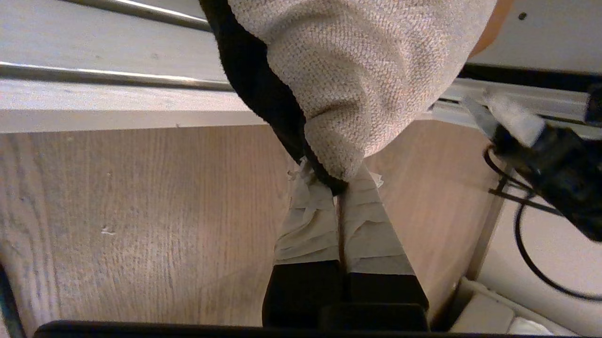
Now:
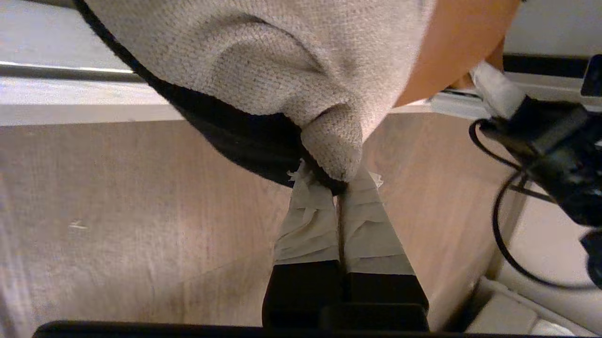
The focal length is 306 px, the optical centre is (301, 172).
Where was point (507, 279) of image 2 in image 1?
[486, 279]
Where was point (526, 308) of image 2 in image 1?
[505, 306]
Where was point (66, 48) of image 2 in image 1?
[126, 55]
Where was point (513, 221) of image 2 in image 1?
[491, 224]
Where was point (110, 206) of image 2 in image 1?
[139, 212]
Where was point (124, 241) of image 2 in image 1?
[149, 247]
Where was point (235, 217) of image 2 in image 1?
[252, 222]
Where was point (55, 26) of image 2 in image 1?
[119, 33]
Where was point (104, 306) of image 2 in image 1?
[127, 314]
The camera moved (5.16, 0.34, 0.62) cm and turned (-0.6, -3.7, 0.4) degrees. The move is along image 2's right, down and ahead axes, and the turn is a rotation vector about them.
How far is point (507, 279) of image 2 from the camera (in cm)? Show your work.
In image 1: (486, 279)
Lens distortion: small
With the camera's turn undone = (486, 279) rotated by (0.6, 3.7, -0.4) degrees = (514, 278)
Disparity in x = 514 - 507 = 7 px, too small to triangulate
Depth by eye ≈ 225.4 cm
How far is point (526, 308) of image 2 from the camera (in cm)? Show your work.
In image 1: (505, 306)
Lens distortion: small
With the camera's turn undone = (505, 306) rotated by (0.6, 3.7, -0.4) degrees = (535, 307)
Disparity in x = 535 - 526 = 9 px, too small to triangulate
Depth by eye ≈ 200.3 cm
